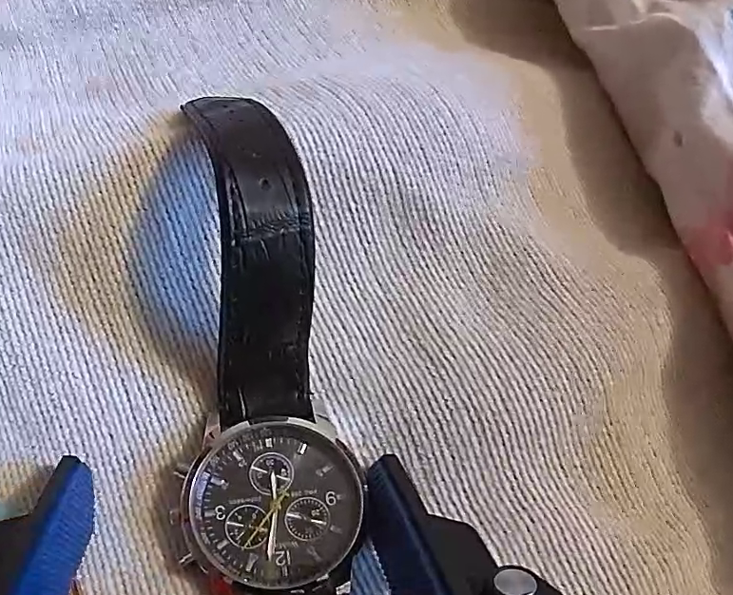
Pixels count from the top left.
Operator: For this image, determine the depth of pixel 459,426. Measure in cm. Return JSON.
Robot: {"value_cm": 12.3}
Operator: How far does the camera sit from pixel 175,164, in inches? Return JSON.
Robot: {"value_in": 5.1}
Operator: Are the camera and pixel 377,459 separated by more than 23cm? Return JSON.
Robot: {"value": false}
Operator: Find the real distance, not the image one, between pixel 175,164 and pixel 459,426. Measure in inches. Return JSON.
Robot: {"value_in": 3.4}
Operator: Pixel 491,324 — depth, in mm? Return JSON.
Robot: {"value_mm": 135}
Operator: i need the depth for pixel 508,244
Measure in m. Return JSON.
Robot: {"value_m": 0.146}
